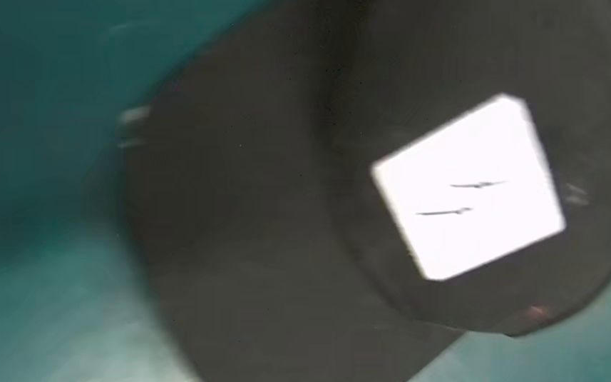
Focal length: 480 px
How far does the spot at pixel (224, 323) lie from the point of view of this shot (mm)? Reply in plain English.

I'd say 179 mm.

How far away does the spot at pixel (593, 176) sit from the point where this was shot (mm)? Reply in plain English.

Somewhere near 172 mm.

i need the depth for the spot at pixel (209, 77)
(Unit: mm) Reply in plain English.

Estimated at 182 mm.

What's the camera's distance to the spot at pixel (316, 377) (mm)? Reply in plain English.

194 mm.

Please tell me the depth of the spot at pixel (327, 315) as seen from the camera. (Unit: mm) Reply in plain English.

Close to 193 mm.

